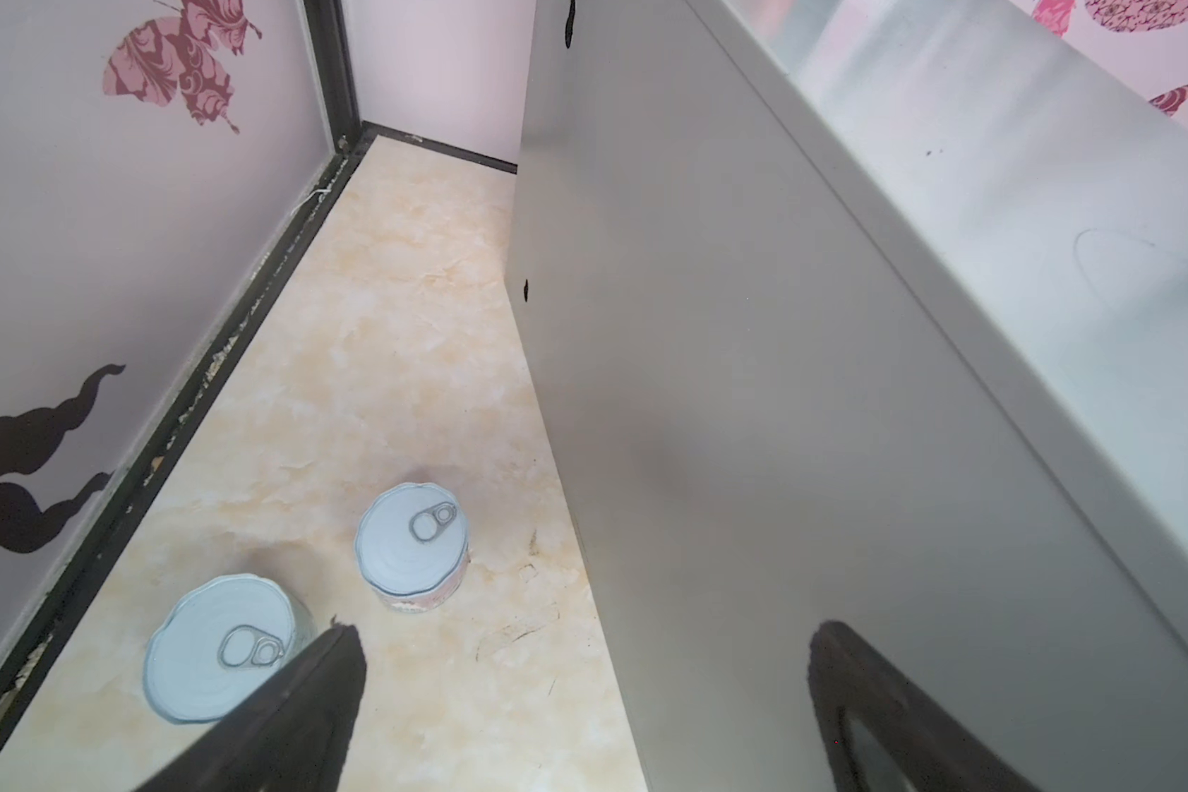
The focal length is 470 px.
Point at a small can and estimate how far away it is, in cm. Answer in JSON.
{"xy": [411, 543], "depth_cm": 32.2}
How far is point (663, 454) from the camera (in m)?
0.243
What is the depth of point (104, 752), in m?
0.283
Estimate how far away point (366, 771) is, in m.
0.304
